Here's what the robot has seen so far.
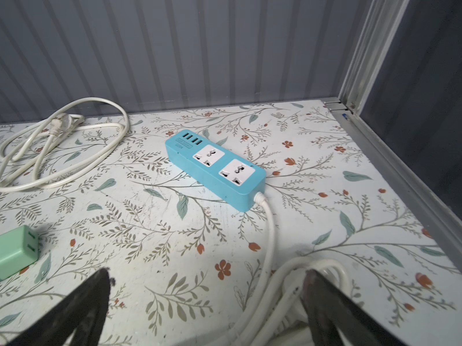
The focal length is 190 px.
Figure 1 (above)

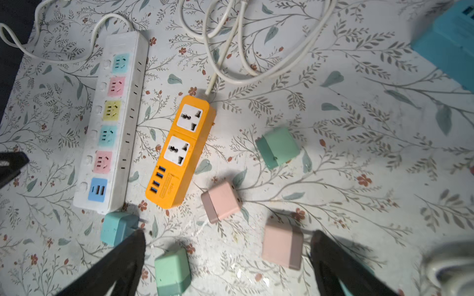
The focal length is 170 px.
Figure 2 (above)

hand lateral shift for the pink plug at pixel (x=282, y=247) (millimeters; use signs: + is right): +62
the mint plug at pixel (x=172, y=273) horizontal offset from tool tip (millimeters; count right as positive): -78
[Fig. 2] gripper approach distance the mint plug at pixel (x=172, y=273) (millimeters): 66
